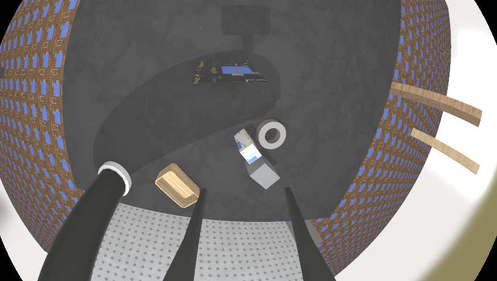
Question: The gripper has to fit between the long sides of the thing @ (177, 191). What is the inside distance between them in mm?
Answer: 49 mm.

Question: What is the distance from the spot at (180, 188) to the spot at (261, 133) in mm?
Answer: 220 mm.

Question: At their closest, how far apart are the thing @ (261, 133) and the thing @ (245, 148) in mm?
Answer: 10 mm.

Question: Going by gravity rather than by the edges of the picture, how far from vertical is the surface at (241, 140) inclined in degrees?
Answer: 0 deg.

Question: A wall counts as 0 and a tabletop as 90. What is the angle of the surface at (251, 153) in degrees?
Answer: 90 deg.

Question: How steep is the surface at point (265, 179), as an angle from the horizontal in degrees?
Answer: 0 deg.

